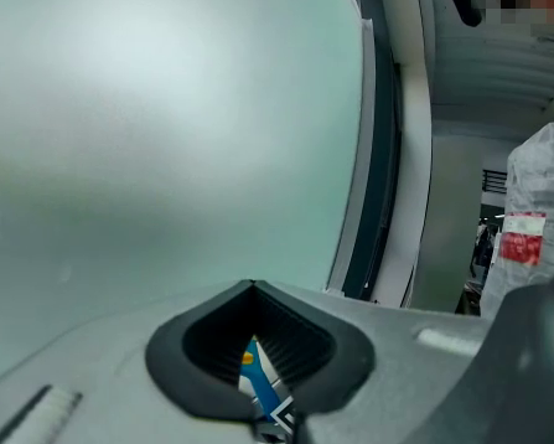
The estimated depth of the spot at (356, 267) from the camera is 658 mm.
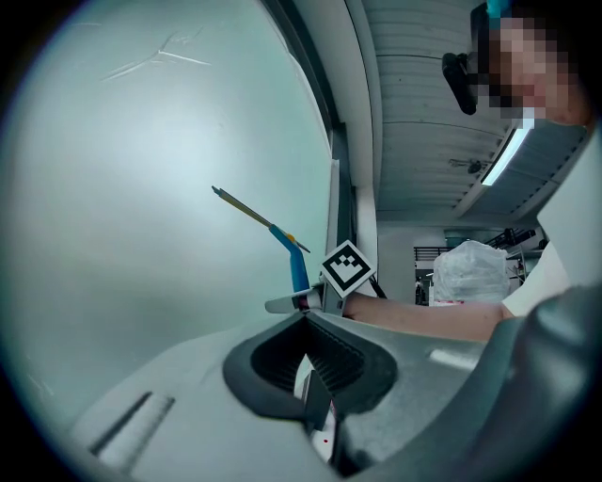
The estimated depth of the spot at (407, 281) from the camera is 1284 mm.
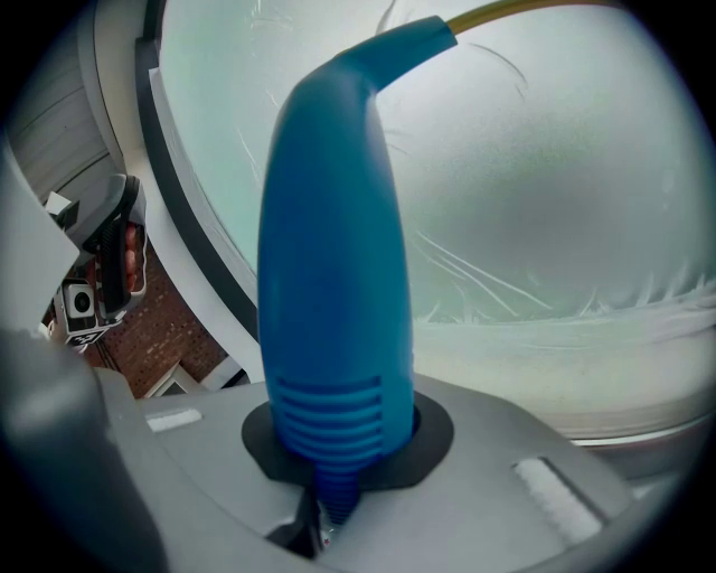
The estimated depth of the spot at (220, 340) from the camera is 1048 mm.
